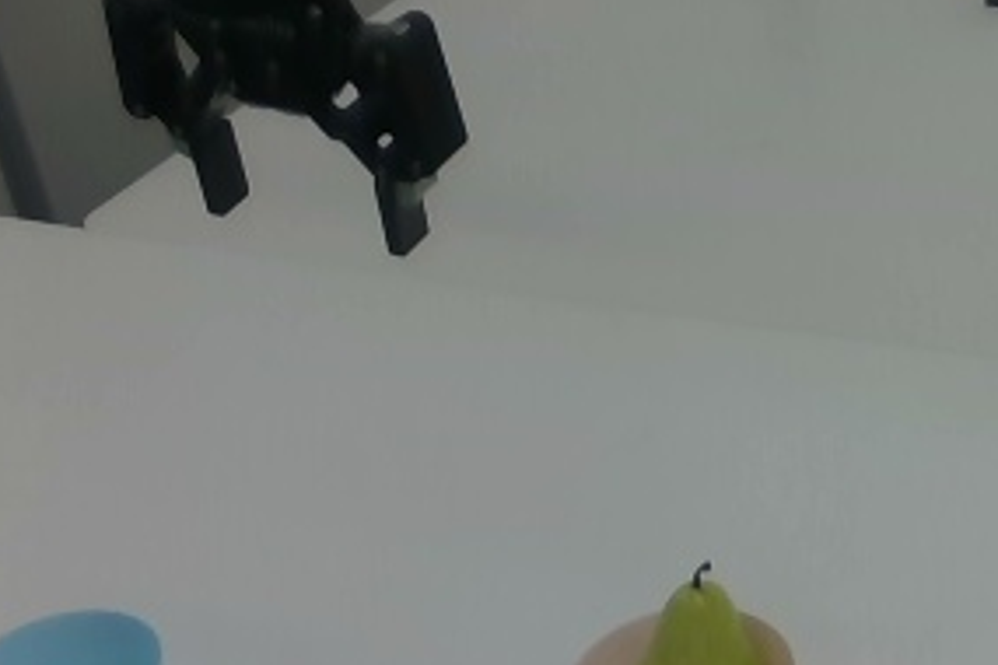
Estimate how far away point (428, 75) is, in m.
0.825
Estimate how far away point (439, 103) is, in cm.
83.7
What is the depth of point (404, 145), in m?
0.832
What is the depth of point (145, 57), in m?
0.868
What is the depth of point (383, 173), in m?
0.846
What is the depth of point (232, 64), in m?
0.840
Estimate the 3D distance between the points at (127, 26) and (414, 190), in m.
0.133
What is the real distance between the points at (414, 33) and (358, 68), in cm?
4.6
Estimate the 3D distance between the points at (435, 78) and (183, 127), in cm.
12.4
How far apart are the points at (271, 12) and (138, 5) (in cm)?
8.7
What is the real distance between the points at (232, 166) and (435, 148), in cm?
12.2
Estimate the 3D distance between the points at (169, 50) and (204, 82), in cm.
4.1
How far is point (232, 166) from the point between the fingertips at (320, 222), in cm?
4.7
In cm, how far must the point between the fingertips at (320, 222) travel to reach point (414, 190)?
6.0
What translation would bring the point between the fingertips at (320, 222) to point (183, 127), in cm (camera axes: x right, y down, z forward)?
-5.3, -3.7, -1.8
